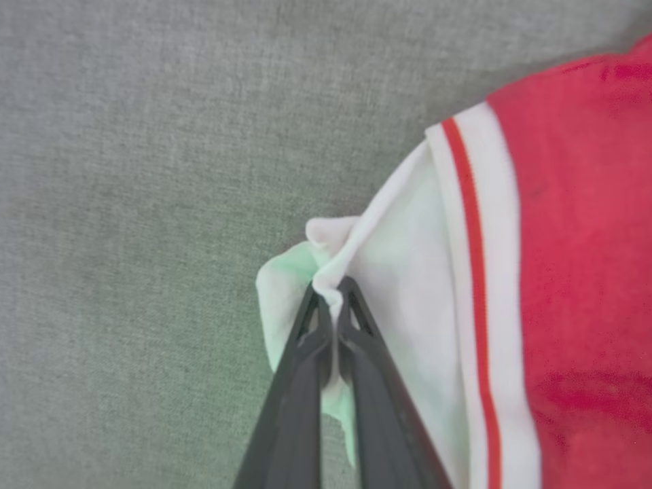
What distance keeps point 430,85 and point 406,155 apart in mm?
21

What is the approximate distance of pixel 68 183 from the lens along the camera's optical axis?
109 millimetres

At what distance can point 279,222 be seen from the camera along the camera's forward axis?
103 millimetres

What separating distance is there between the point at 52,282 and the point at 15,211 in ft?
0.090

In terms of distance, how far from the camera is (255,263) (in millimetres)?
107

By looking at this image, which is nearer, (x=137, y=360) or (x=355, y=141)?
(x=355, y=141)

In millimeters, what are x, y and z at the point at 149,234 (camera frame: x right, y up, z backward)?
(-57, 3, -109)

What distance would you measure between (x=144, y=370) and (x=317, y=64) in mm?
117

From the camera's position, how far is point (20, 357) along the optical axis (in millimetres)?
123

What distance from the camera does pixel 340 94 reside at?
94mm

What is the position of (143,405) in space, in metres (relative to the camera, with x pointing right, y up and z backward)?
(-0.066, -0.058, -0.122)

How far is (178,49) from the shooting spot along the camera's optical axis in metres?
0.098

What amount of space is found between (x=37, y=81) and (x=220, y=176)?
0.228 feet

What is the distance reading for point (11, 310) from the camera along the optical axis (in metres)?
0.120

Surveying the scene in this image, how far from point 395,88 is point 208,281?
8.3 cm

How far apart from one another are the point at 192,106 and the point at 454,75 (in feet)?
0.254

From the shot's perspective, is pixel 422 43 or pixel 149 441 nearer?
pixel 422 43

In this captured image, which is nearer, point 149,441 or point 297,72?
point 297,72

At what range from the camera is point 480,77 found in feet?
0.295

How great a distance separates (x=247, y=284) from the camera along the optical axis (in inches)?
4.29

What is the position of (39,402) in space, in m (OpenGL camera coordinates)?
(-0.109, -0.060, -0.126)
